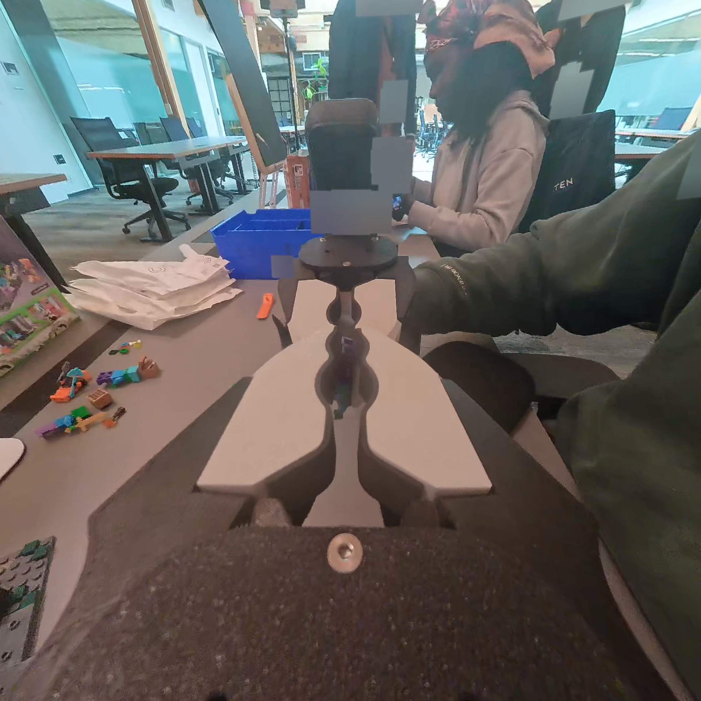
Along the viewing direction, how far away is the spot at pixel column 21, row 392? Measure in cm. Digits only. 36.3
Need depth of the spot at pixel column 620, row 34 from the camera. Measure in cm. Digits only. 111.0
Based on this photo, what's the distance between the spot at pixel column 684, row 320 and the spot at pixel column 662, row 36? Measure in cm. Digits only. 611.7
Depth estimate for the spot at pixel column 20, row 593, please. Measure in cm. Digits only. 20.3
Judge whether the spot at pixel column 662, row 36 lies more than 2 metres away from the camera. yes
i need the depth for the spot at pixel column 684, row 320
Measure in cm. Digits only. 20.4
